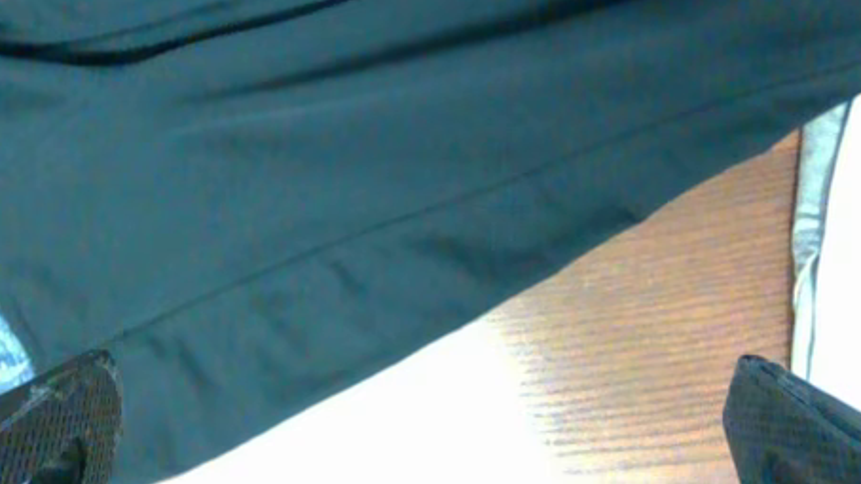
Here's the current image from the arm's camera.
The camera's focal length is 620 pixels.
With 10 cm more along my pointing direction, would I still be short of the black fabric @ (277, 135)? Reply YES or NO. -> YES.
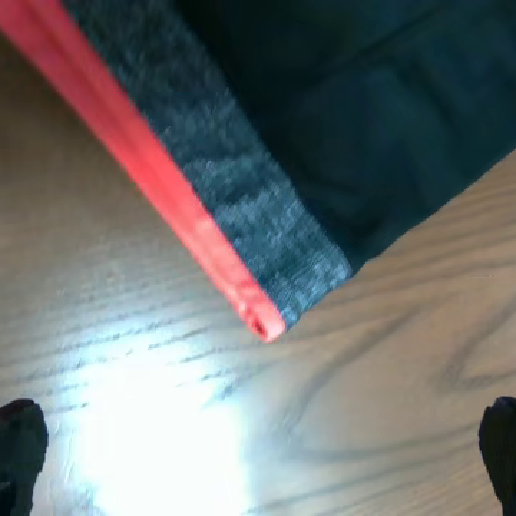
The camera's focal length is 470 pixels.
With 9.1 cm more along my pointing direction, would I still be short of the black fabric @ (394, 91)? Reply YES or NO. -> YES.
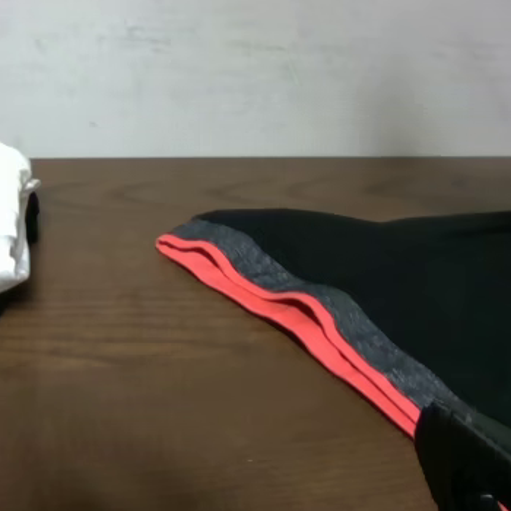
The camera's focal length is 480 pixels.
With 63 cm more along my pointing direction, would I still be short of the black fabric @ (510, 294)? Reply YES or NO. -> NO.
